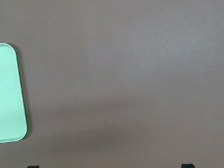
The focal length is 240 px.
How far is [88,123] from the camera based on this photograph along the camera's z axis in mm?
653

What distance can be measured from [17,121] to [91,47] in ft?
0.943

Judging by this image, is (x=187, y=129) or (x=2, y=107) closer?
(x=187, y=129)

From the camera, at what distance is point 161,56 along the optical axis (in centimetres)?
62.2

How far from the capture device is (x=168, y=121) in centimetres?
63.1

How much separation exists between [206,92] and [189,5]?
0.232 meters

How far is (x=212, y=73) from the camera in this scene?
61.1 centimetres

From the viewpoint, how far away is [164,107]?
629 mm

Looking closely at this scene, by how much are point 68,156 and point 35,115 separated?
0.469ft

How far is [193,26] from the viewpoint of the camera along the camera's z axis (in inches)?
23.93

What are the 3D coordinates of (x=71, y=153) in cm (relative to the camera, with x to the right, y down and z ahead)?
(-11.0, 18.9, 66.3)

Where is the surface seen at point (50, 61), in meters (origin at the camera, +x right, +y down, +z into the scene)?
(-0.164, -0.060, 0.652)

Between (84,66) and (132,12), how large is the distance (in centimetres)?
19.0

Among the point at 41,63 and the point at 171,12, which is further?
the point at 41,63

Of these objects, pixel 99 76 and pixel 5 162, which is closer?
pixel 99 76

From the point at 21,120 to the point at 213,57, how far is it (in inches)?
21.24

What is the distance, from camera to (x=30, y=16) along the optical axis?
65.0cm

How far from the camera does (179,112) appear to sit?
626 mm

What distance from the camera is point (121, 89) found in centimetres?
63.8

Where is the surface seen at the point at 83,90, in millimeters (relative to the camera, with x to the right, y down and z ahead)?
(-76, 18, 649)

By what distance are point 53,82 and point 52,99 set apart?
0.049 metres
